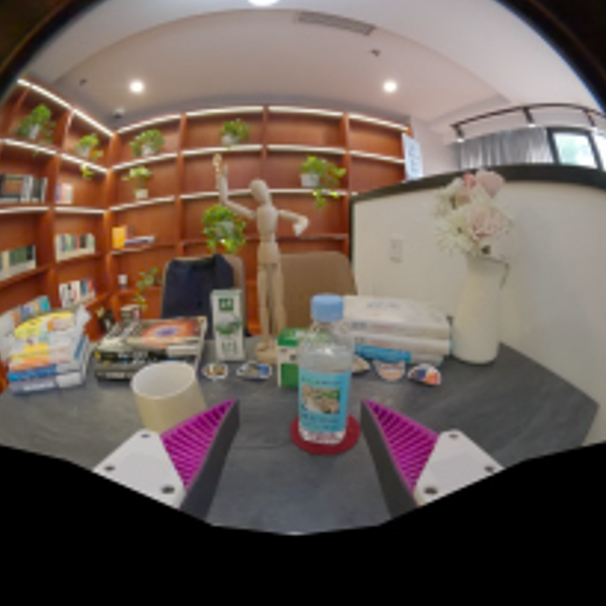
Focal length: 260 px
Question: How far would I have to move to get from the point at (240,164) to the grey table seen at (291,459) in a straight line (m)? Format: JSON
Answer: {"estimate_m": 2.52}

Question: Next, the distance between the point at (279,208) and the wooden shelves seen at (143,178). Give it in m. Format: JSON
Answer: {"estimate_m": 1.44}

